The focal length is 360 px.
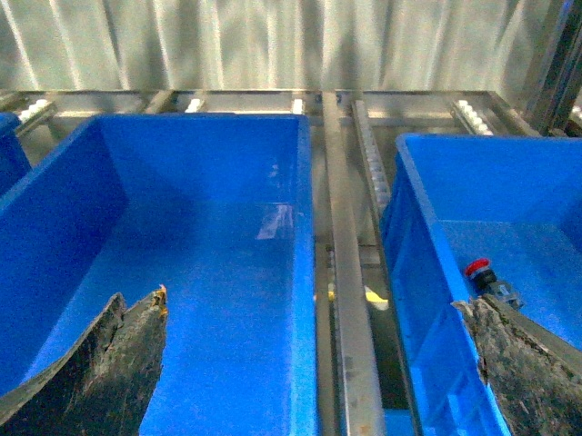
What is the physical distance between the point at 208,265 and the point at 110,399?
0.502 m

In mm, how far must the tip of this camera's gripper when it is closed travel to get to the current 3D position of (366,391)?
303

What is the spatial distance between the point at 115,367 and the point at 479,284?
528mm

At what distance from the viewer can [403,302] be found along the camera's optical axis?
1.603 ft

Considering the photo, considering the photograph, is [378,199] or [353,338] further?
[378,199]

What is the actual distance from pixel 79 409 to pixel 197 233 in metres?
0.576

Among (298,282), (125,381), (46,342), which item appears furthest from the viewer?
(46,342)

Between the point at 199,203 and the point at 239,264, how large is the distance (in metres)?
0.189

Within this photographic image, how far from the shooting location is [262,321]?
489 millimetres

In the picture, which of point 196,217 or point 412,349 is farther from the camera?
point 196,217

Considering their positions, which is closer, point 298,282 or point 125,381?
point 125,381

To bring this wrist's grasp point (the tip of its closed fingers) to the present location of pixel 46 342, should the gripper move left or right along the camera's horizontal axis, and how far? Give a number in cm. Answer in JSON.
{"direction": "left", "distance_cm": 31.8}

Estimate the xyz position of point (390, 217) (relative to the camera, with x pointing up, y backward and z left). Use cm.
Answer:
(0.7, -54.6, -15.0)

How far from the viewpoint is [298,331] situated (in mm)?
297

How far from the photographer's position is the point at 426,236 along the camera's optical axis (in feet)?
1.315

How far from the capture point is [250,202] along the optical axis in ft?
2.285

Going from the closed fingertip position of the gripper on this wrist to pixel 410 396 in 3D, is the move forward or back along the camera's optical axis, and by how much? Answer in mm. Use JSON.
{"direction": "forward", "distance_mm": 297}

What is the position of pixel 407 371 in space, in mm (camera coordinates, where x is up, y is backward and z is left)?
(-177, -424, -137)

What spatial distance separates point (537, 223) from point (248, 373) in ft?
1.880

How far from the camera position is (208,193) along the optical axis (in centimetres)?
68.9

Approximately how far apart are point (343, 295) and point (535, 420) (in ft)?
1.274

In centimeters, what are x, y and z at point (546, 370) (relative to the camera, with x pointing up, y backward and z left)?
(-3.1, -7.5, -5.3)

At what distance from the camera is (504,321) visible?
0.282 feet

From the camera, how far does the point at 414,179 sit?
1.543ft

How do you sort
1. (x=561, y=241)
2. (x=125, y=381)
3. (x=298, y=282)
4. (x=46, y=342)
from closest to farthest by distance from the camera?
(x=125, y=381)
(x=298, y=282)
(x=46, y=342)
(x=561, y=241)

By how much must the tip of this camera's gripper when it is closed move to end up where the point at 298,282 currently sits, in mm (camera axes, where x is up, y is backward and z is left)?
(-34, -240, 1)

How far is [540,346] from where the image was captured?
76 millimetres
